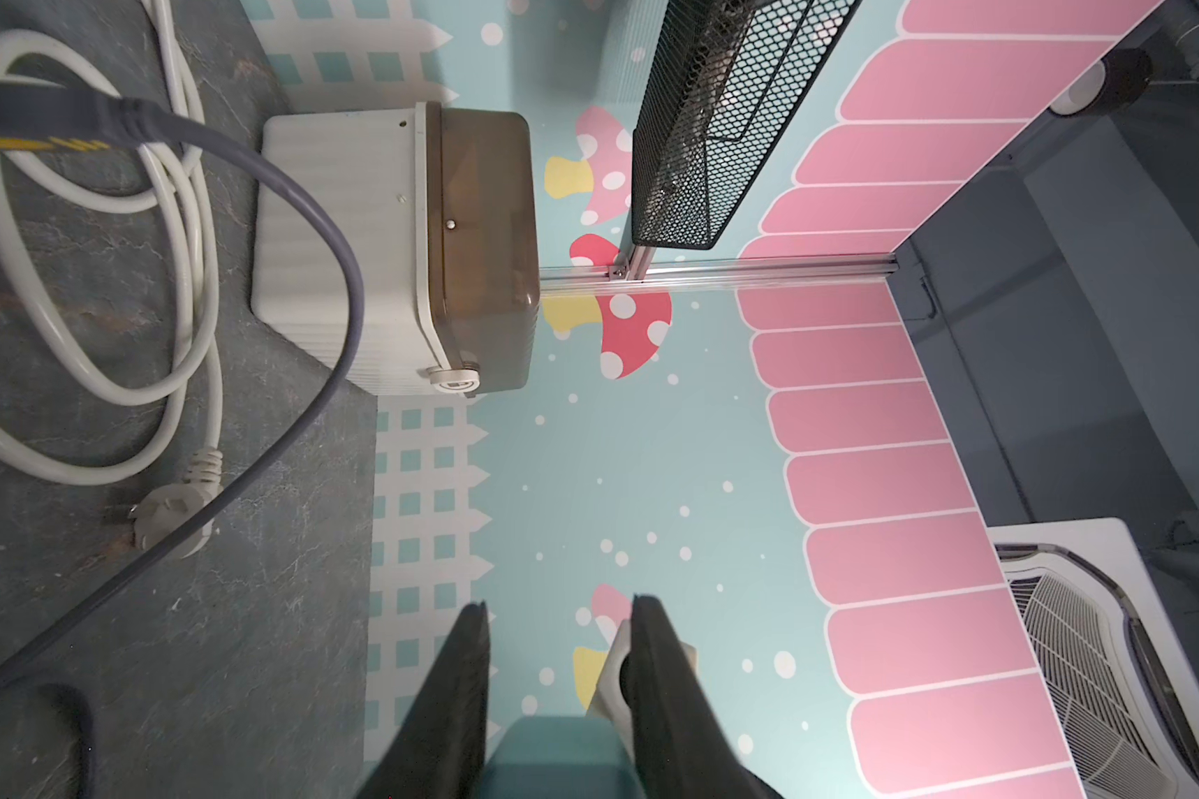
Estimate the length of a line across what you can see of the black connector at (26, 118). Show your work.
Actual span ≈ 1.3 cm
Opposite edges: (26, 150), (28, 84)
Apparent span = sqrt((28 - 26)^2 + (150 - 84)^2) = 66 px
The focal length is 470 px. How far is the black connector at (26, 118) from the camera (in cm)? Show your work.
Distance from the camera = focal length * actual span / apparent span = 470 * 1.3 / 66 = 9.3 cm
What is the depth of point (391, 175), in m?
0.363
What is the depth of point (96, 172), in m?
0.217
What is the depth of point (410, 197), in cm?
35.9
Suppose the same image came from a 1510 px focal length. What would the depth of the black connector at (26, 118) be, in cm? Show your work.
Distance from the camera = focal length * actual span / apparent span = 1510 * 1.3 / 66 = 29.7 cm
